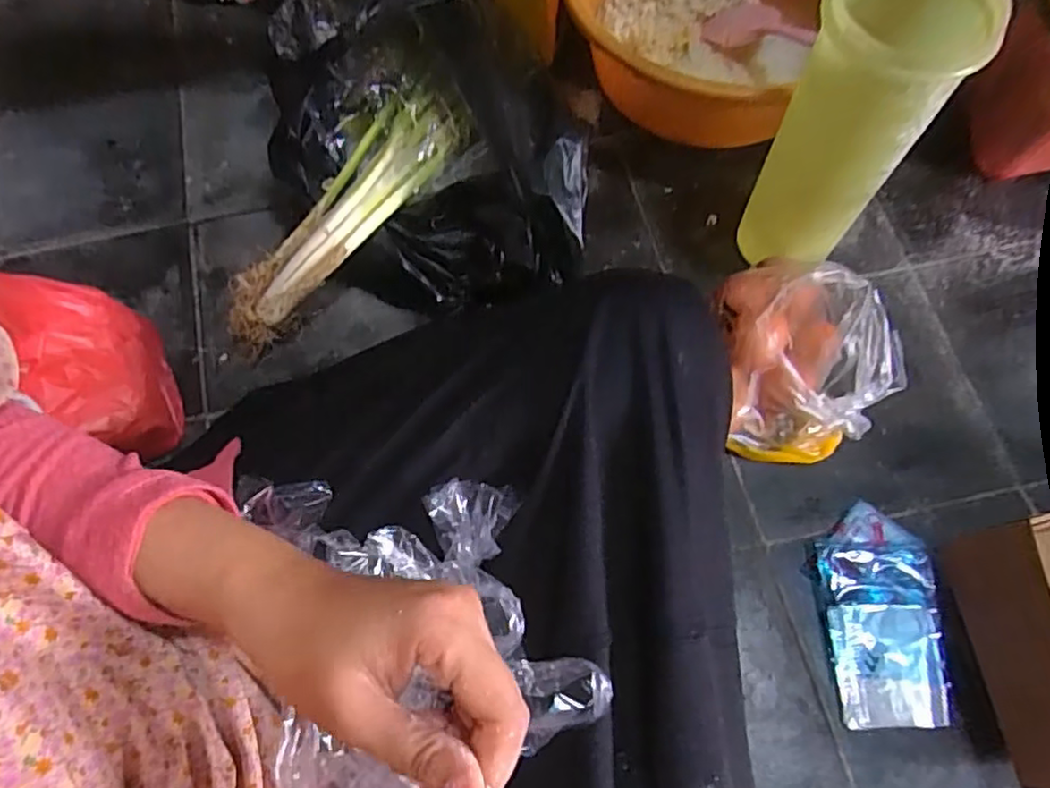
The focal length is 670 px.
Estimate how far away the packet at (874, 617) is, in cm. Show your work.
Opposite edges: (859, 502), (904, 729)
Real span ≈ 16.3 cm
Span in pixels = √((904 − 859)² + (729 − 502)²) = 231 px
Distance = focal length × real span / span in pixels = 670 × 16.3 / 231 = 47.3 cm
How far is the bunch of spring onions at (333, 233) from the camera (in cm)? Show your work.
Opposite edges: (448, 99), (232, 336)
Real span ≈ 24.9 cm
Span in pixels = √((448 − 232)² + (336 − 99)²) = 321 px
Distance = focal length × real span / span in pixels = 670 × 24.9 / 321 = 52.0 cm
